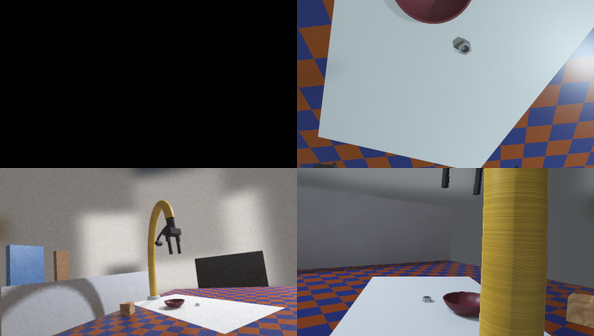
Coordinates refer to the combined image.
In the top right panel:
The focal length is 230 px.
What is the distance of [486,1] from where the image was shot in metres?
0.325

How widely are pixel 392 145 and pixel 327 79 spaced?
0.652 feet

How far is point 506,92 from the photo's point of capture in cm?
42.0

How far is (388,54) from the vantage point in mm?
369

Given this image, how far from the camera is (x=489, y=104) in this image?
17.22 inches

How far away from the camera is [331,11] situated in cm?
32.7

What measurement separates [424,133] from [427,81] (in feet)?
0.436

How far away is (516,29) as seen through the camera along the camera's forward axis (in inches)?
13.82

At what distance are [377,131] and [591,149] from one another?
0.486m

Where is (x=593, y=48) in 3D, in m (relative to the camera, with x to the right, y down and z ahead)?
(0.245, -0.058, 0.374)

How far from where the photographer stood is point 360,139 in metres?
0.483

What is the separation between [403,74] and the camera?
0.393 m

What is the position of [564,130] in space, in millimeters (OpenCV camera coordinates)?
(255, 100, 484)

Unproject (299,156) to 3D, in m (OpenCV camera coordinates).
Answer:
(-0.332, 0.165, 0.509)

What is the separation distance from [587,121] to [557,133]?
63mm

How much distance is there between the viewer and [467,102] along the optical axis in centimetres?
43.2

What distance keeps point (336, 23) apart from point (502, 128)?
365mm
